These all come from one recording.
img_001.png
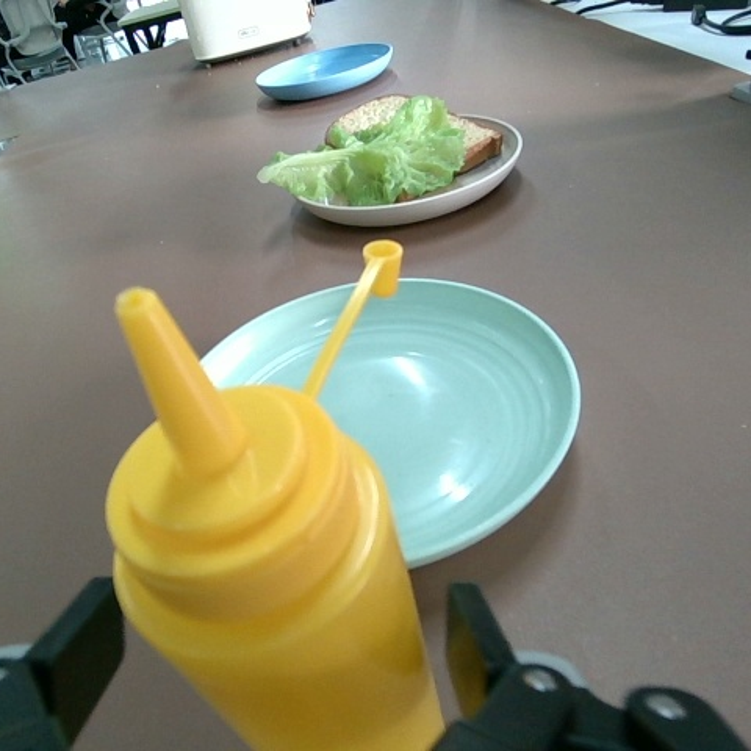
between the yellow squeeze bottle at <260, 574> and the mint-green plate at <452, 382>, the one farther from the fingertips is the mint-green plate.
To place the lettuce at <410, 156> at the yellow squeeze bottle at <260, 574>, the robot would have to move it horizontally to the left in the image.
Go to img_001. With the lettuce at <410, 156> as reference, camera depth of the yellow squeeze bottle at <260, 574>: closer.
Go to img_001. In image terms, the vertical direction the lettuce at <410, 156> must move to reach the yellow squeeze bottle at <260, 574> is down.
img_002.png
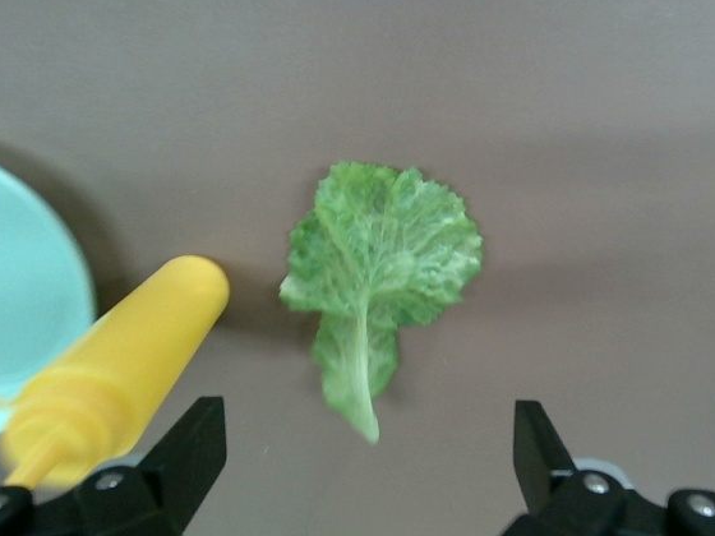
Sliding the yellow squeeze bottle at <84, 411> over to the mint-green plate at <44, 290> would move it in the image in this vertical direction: up.
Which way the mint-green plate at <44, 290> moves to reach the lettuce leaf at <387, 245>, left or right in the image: right.
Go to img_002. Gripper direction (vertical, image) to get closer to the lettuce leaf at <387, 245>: up.
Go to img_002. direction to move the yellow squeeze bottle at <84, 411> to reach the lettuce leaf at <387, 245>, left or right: right
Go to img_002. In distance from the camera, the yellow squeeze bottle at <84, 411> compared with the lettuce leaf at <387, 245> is closer.
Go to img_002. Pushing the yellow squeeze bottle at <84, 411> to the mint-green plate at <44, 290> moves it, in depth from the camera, farther
